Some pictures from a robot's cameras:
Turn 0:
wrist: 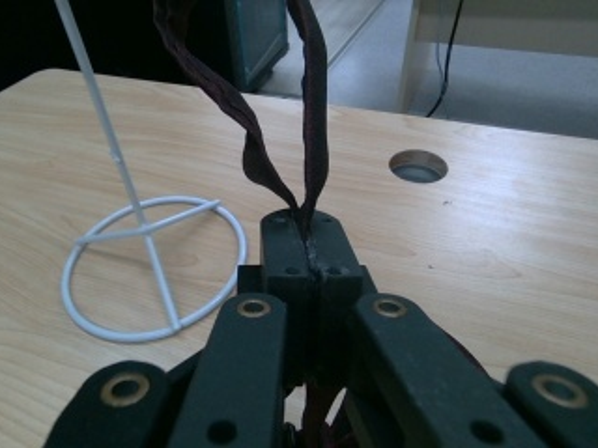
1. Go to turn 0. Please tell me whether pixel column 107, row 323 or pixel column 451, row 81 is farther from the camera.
Pixel column 451, row 81
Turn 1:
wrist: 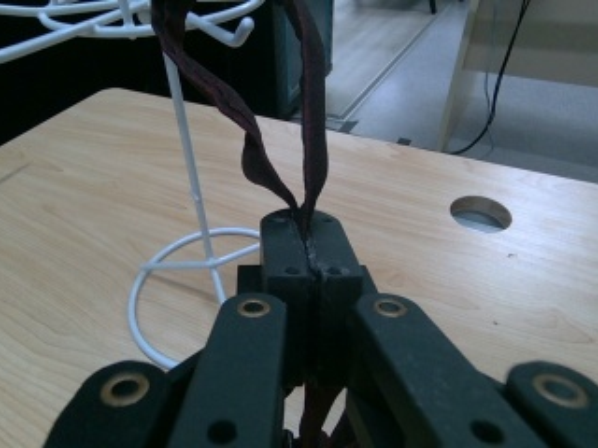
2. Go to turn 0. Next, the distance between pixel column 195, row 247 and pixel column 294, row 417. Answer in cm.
Approximately 14.4 centimeters
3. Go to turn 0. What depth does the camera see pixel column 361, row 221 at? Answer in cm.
Approximately 31.9 centimeters
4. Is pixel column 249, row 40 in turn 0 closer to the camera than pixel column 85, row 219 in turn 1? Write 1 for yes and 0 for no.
0
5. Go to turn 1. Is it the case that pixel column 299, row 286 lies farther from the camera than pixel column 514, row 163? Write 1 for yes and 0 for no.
0
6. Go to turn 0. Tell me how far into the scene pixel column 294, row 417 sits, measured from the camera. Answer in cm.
Approximately 21.7 centimeters
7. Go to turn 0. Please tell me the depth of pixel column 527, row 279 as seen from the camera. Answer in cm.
Approximately 27.6 centimeters
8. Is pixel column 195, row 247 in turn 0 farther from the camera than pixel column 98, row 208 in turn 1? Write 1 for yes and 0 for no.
0
